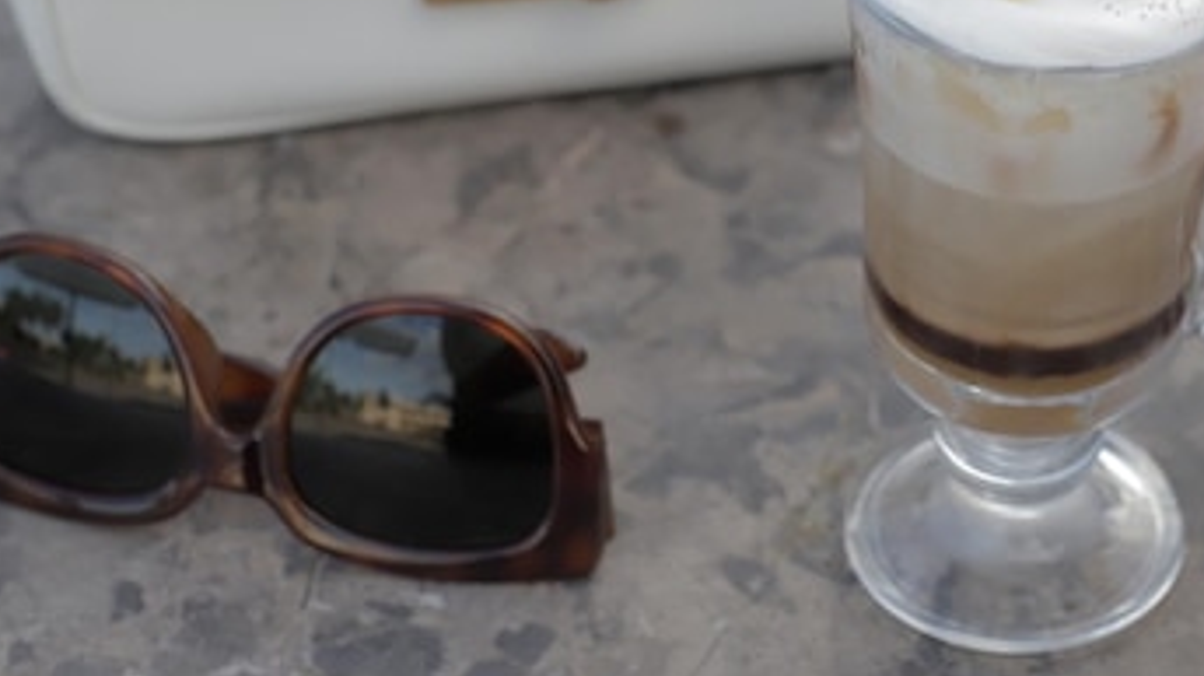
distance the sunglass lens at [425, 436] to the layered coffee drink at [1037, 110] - 16.6 cm.
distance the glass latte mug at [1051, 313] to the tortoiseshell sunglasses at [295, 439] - 16.7 cm.
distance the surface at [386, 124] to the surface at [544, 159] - 4.2 cm.
